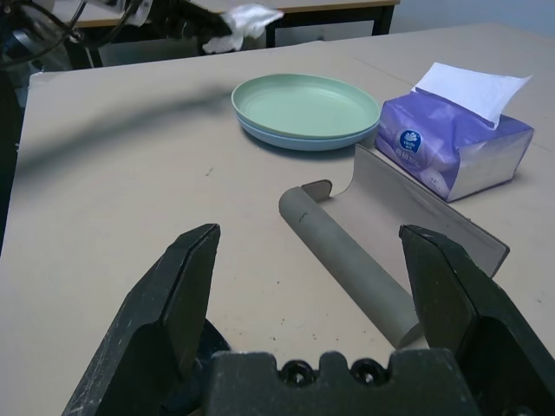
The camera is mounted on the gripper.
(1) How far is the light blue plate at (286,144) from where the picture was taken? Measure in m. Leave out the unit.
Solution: 0.378
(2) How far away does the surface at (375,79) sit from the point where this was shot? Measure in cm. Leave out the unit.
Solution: 60.0
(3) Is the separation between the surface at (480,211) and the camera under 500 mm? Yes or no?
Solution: Yes.
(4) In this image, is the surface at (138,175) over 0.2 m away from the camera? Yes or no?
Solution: Yes.
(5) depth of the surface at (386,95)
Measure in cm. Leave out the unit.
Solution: 54.2
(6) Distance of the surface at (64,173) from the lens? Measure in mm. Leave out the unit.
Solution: 343
